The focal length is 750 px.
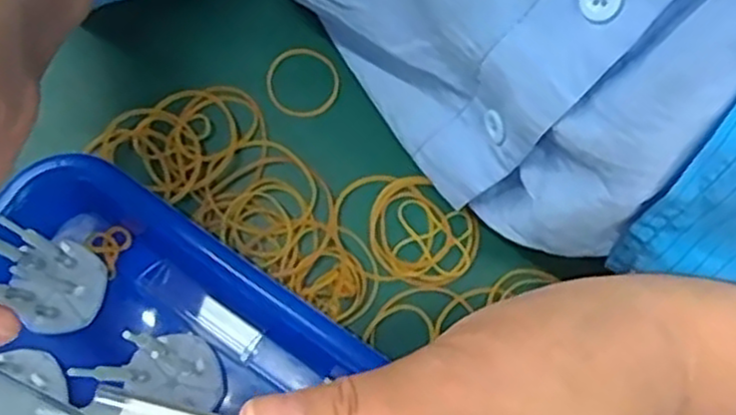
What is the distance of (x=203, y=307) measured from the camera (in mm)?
316

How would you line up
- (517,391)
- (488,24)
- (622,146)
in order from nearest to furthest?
(517,391), (622,146), (488,24)

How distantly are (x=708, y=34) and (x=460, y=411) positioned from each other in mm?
110

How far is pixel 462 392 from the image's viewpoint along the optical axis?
187 mm

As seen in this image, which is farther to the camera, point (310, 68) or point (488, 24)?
point (310, 68)

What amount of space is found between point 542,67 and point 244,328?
16.6cm

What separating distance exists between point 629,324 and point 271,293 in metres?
0.158

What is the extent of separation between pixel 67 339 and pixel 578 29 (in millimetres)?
235

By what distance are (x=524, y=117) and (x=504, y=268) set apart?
0.340ft

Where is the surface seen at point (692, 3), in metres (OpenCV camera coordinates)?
(0.084, -0.053, 0.195)

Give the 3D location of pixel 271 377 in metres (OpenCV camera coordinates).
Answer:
(-0.040, 0.071, 0.314)

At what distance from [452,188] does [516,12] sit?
0.095 meters

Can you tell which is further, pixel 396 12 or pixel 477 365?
pixel 396 12

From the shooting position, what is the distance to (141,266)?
322 mm

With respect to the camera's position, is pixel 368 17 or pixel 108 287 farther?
pixel 108 287

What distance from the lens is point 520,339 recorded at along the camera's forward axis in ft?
0.645

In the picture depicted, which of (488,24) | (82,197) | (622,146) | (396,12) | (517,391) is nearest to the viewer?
(517,391)

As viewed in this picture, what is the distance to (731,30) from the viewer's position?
0.177 m

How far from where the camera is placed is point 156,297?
319 millimetres

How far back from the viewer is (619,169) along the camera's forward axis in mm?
220

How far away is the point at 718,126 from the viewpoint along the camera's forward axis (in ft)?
0.639

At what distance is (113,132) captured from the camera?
33.7 cm

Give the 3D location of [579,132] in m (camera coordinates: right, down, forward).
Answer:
(0.063, -0.023, 0.225)
